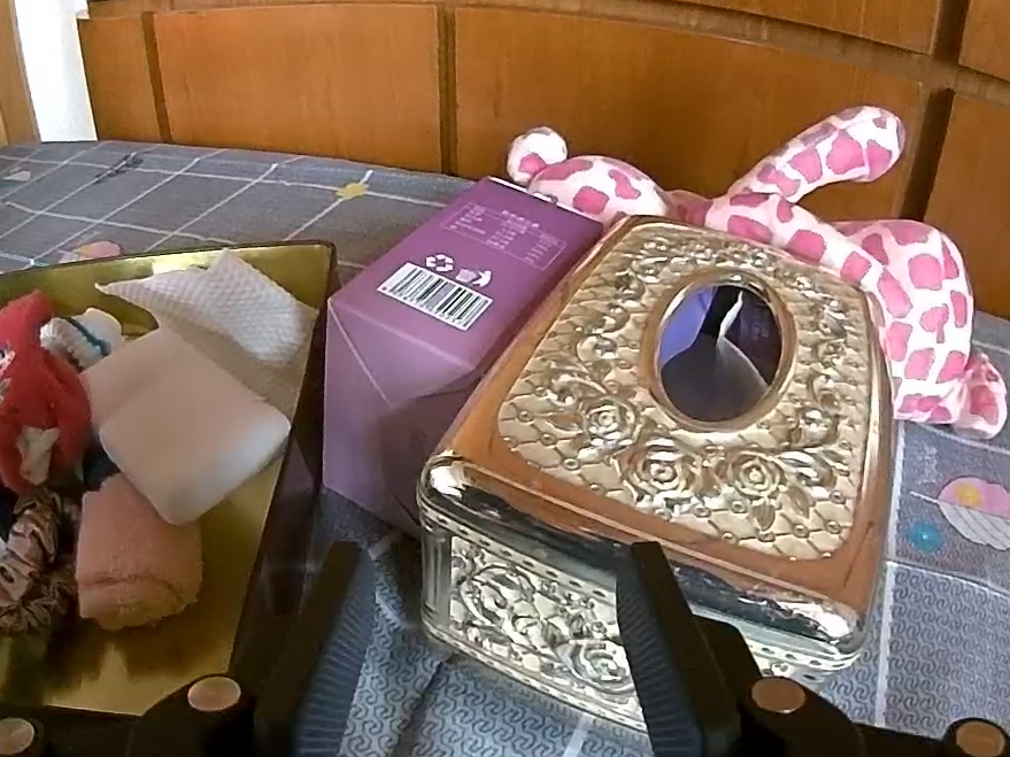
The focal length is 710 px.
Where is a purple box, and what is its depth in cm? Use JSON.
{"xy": [423, 322], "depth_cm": 22.5}
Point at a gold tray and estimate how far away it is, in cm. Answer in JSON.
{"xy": [84, 664], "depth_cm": 21.6}
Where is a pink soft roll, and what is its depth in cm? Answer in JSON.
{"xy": [136, 565], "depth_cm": 21.3}
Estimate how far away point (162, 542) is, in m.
0.222
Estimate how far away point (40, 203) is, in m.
0.591
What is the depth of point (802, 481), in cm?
16.2
